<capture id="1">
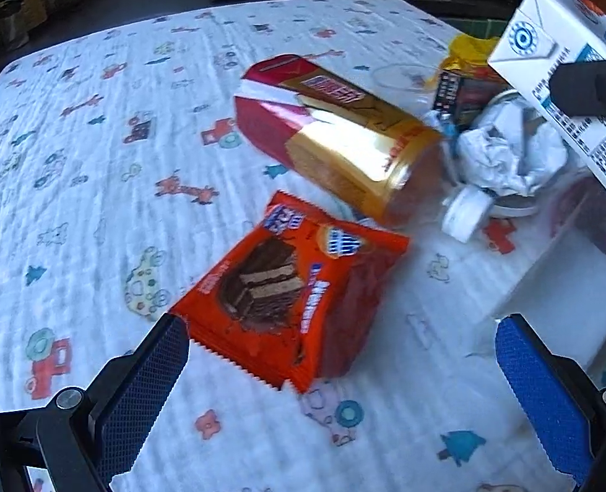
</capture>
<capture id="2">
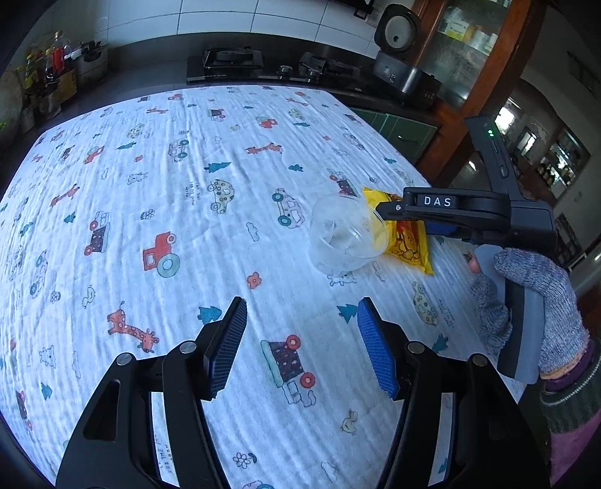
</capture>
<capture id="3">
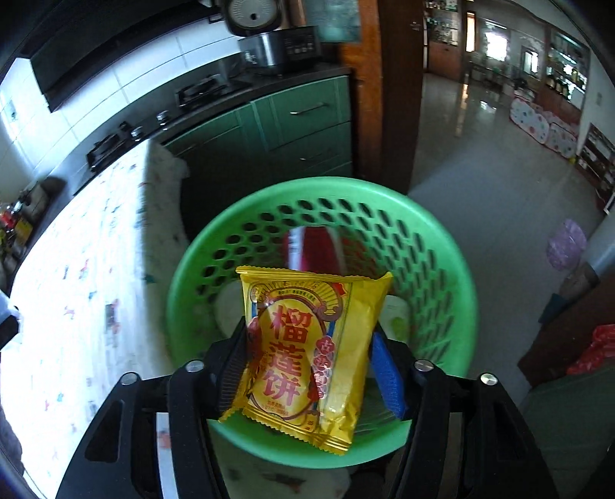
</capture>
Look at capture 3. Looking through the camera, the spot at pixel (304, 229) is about 25.7 cm away.
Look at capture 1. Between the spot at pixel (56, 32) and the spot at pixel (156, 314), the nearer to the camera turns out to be the spot at pixel (156, 314).
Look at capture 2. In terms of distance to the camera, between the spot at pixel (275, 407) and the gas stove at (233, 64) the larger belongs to the gas stove at (233, 64).
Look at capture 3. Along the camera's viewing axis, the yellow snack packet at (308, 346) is 10.2 cm out.
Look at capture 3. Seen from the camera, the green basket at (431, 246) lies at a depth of 20.7 cm.
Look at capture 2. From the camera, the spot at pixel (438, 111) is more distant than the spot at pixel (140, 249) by 73.7 cm.
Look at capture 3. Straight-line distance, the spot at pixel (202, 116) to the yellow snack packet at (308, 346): 75.1 cm.
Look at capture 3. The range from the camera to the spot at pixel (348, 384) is 9.5 cm.
